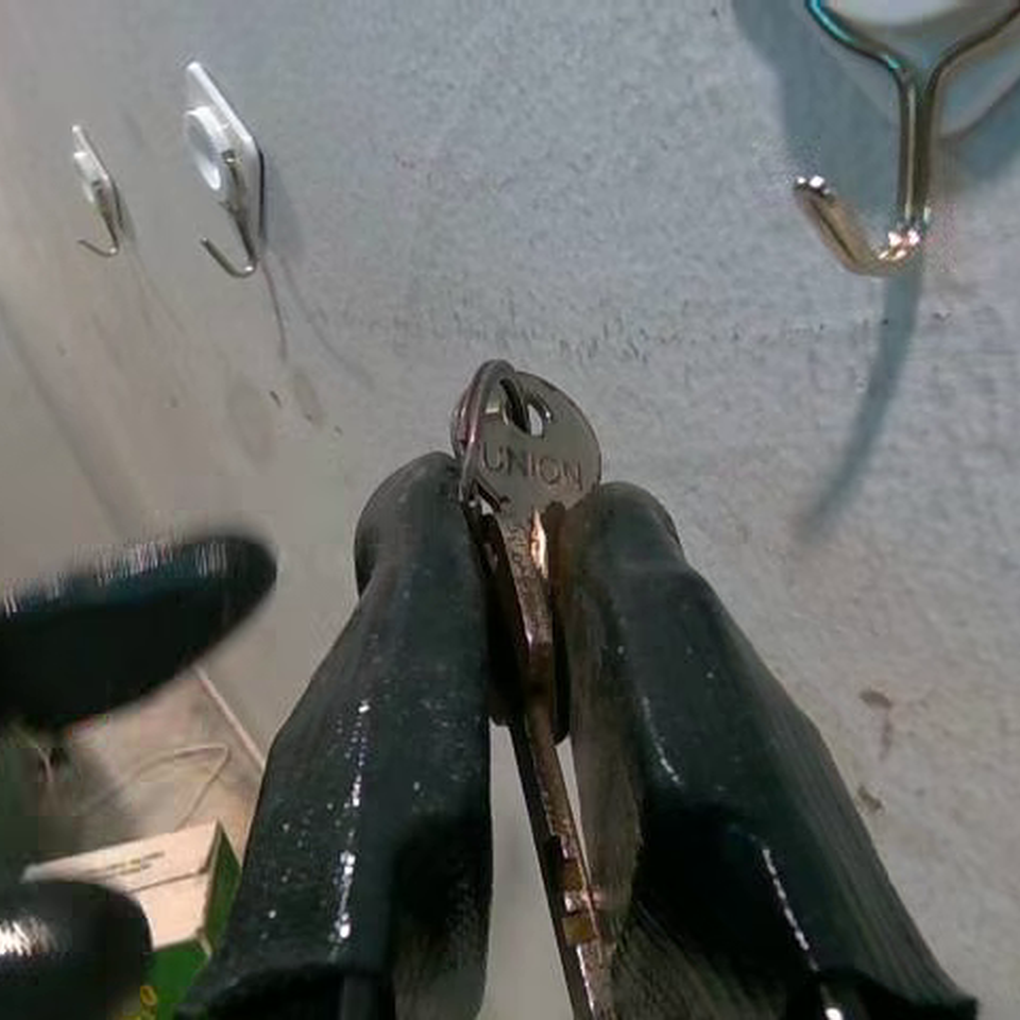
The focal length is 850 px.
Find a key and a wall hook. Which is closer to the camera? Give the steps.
Key: pixel (525, 445), depth ≈ 11.0 cm
Wall hook: pixel (228, 158), depth ≈ 28.6 cm
Depths: 11.0 < 28.6
Closer to the camera: key
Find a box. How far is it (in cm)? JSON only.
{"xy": [179, 876], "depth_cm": 98.9}
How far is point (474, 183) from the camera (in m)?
0.19
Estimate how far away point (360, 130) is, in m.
0.22
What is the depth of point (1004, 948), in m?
0.16
